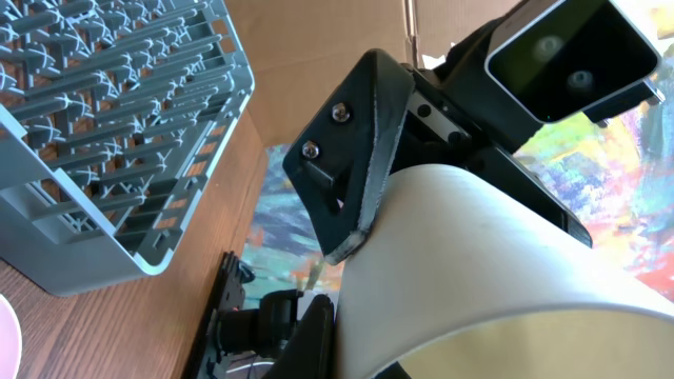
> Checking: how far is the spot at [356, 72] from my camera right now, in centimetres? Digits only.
13.5
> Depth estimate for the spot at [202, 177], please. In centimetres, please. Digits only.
44.9
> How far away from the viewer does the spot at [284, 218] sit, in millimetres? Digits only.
1164
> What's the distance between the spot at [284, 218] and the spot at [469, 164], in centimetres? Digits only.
103.7
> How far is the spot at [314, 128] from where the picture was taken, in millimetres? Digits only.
146
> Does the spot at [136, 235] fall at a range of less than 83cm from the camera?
Yes.
